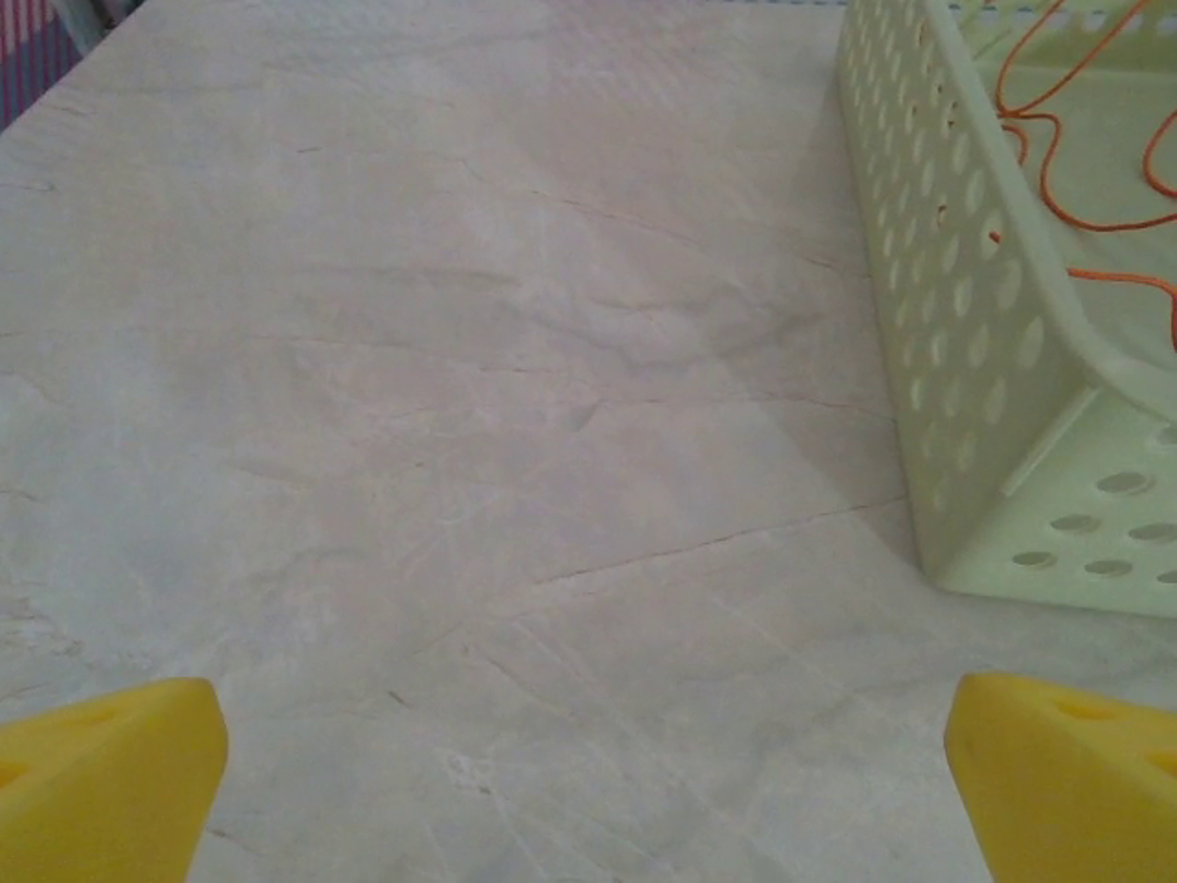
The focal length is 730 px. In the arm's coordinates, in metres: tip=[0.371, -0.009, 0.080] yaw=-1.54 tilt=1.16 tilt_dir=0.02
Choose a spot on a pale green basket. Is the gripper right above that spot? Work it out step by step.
Pale green basket: at (1036, 378)
Going straight down, the gripper lands at: (577, 828)
Gap right in the image ~ 0.076 m
Gap up in the image ~ 0.052 m
Image right, in the arm's axes = (cos(yaw), sin(yaw)) = (cos(-1.54), sin(-1.54)) = (0.031, -1.000)
Image up, in the arm's axes = (-sin(yaw), cos(yaw)) = (1.000, 0.031)
Move = gap right * image right + gap up * image up = 0.076 * (0.031, -1.000) + 0.052 * (1.000, 0.031) = (0.054, -0.074) m
New position = tip + move = (0.371, -0.009) + (0.054, -0.074) = (0.425, -0.083) m
Length of the move = sqrt(0.054**2 + (-0.074)**2) = 0.092 m
Lined up (within 0.02 m)? 0.092 >= 0.02, so no
